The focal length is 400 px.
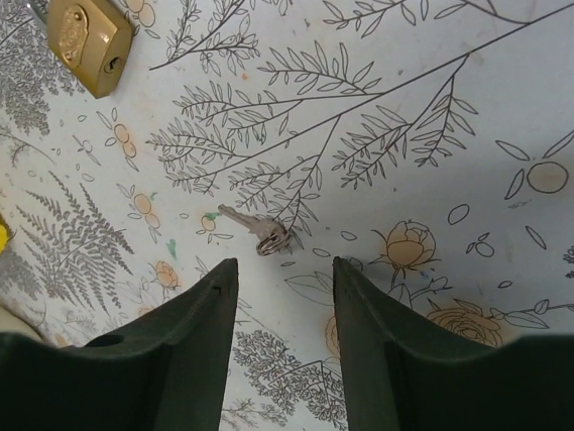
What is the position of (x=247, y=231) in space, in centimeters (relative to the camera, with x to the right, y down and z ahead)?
(-1.7, 0.7, 17.2)

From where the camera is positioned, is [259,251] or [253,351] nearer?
[259,251]

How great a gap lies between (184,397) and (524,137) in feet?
0.34

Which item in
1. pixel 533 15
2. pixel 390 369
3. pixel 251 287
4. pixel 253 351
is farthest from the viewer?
pixel 253 351

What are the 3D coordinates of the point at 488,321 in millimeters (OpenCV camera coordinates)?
(68, 36, 132)

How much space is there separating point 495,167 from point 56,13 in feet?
0.55

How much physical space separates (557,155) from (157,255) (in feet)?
0.61

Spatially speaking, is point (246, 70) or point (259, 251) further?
point (259, 251)

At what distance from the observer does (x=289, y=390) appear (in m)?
0.21

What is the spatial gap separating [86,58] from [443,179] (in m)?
0.14

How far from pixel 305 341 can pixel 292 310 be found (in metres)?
0.02

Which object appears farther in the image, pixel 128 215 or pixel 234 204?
pixel 128 215

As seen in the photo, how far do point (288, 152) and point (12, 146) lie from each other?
0.20m

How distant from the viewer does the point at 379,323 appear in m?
0.09

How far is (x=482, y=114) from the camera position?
0.345 ft

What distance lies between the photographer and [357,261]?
149 millimetres

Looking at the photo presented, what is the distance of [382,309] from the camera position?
96 millimetres

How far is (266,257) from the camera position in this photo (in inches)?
6.81

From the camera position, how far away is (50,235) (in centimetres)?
27.3

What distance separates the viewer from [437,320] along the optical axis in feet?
0.47

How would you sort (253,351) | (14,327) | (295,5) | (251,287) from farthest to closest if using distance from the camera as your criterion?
(14,327) > (253,351) > (251,287) > (295,5)

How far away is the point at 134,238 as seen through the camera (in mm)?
220

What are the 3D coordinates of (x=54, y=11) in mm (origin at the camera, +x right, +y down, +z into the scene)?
(-89, -79, 152)
